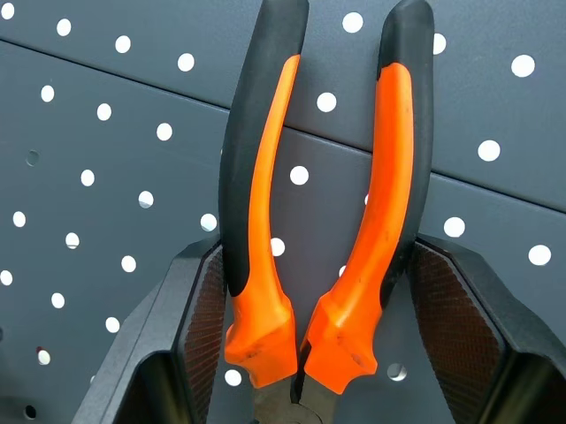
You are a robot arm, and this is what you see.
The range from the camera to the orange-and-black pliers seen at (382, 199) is 8.9cm.
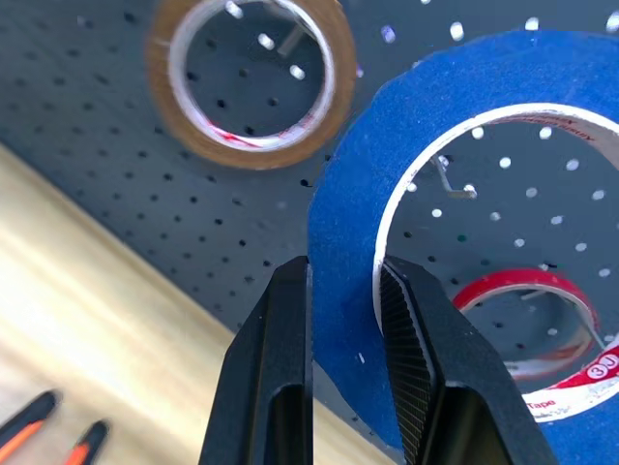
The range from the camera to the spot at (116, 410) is 25.7cm.
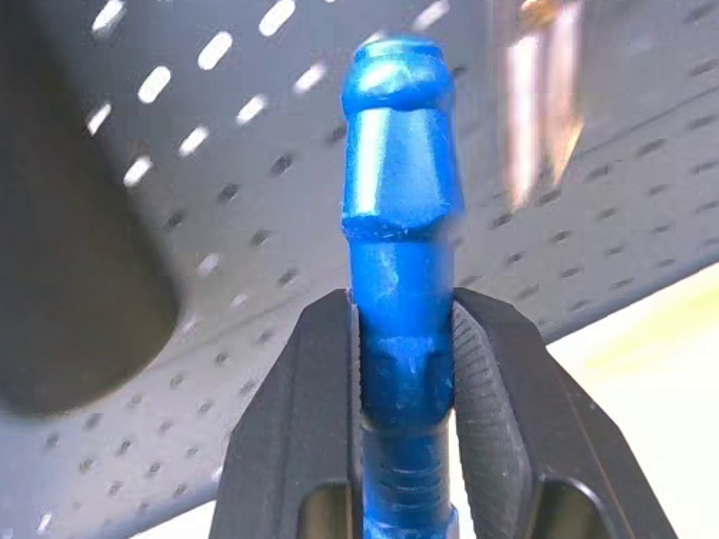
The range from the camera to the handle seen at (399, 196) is 8.6cm.
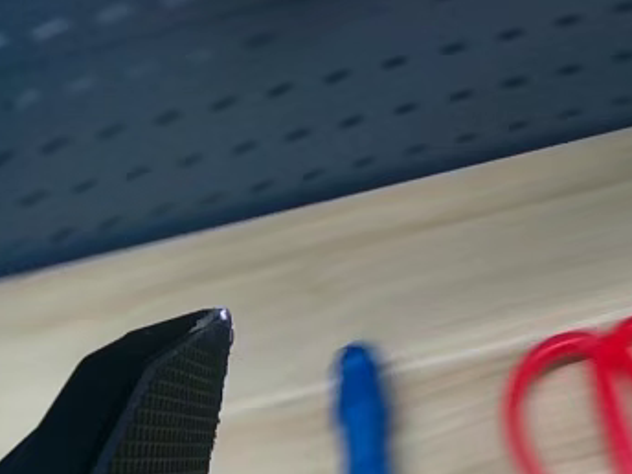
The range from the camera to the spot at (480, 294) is 28.8cm.
